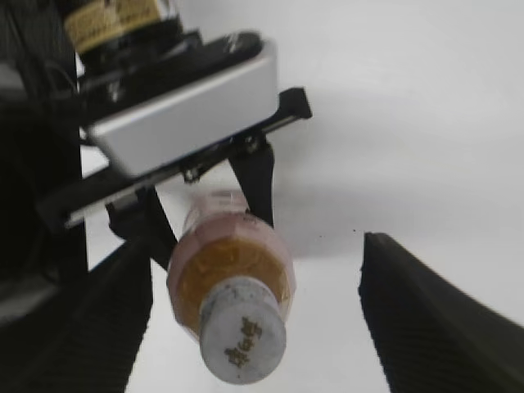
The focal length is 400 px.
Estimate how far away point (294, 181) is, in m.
0.353
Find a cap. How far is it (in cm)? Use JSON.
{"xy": [242, 341], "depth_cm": 13.3}
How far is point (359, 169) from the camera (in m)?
0.359
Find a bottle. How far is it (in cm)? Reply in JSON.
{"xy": [229, 261], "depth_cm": 17.1}
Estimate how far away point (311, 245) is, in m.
0.357
